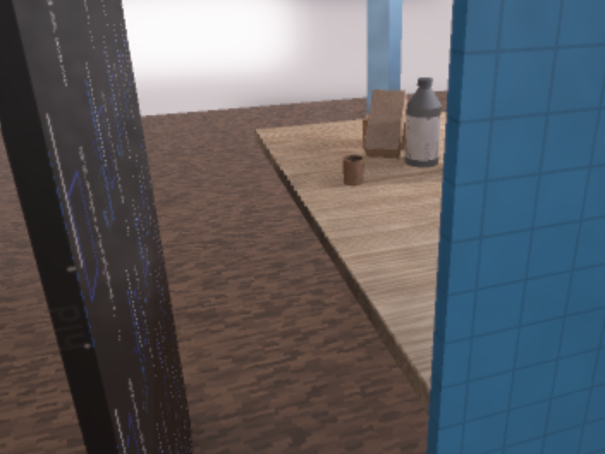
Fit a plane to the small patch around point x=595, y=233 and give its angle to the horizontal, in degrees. 90
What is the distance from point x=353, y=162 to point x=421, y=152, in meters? 0.17
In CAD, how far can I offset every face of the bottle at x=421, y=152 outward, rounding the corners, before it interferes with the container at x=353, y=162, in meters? 0.13
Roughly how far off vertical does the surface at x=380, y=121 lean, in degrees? 43
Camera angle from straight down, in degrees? 65
